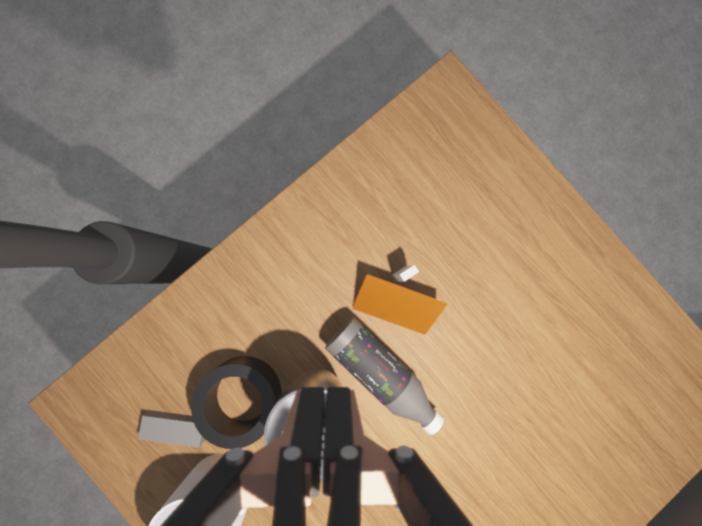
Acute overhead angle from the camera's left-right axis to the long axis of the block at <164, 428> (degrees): 8
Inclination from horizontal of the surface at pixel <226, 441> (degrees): 1
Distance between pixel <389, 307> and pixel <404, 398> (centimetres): 12.2
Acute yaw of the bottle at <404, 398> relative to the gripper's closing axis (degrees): 44
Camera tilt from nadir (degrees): 4
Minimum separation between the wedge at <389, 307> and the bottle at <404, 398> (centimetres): 1.7
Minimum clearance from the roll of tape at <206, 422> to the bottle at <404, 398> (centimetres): 8.3
